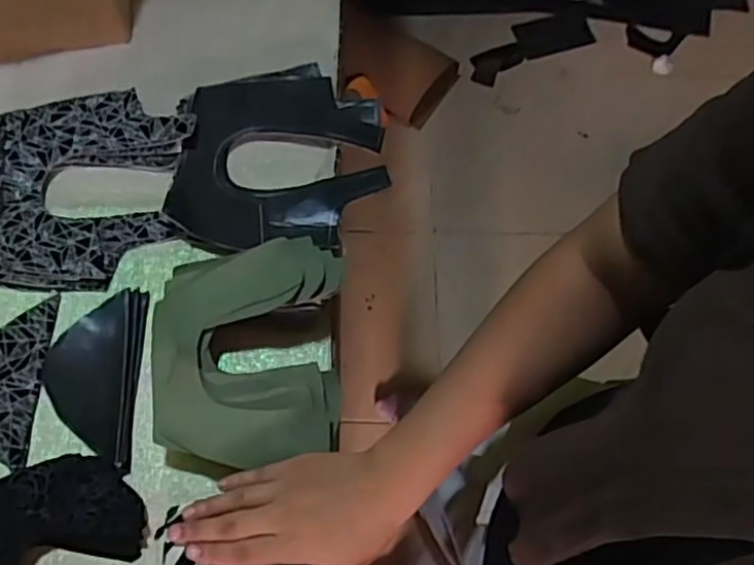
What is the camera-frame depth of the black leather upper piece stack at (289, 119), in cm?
64.0
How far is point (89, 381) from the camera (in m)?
0.564
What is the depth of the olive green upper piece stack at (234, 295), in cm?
55.4
